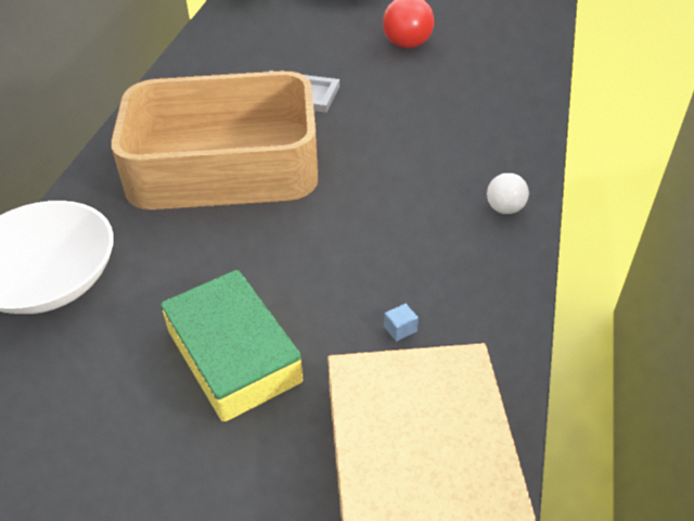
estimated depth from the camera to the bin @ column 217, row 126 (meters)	0.856
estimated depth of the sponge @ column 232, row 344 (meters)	0.585
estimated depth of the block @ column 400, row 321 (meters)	0.621
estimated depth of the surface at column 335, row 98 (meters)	0.899
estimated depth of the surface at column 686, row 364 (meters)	1.159
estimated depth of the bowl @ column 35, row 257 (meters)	0.704
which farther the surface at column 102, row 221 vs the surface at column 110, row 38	surface at column 110, row 38
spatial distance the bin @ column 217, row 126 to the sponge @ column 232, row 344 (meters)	0.356
